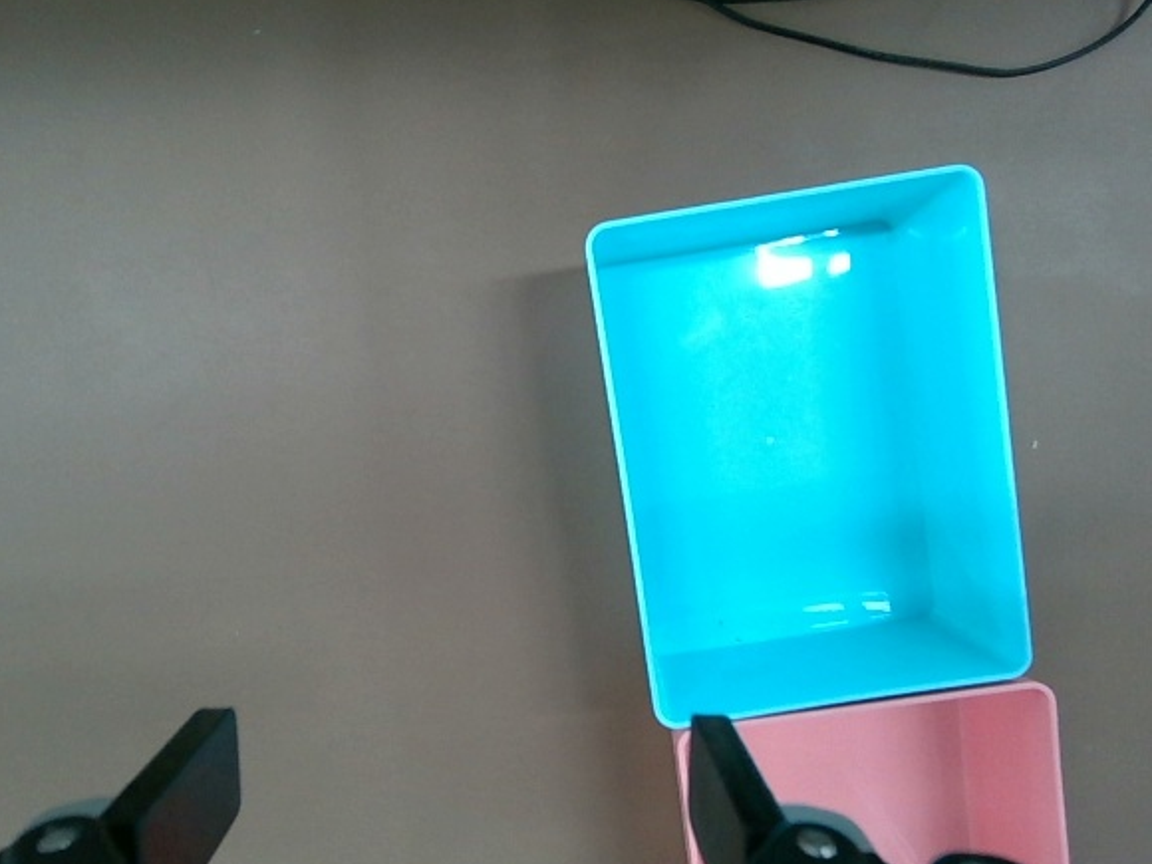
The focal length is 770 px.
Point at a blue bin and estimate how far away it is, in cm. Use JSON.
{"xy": [801, 348], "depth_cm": 56.2}
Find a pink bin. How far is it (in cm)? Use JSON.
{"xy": [938, 775], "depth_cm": 57.8}
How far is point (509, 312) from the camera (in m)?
0.57
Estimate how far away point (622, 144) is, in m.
0.55
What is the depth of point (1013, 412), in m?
0.56
